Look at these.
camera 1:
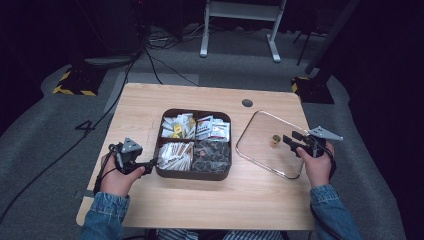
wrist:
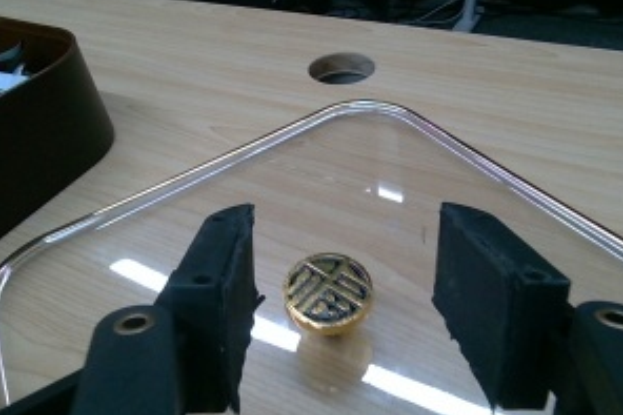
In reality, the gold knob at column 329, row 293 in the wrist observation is 3.3 cm wide.
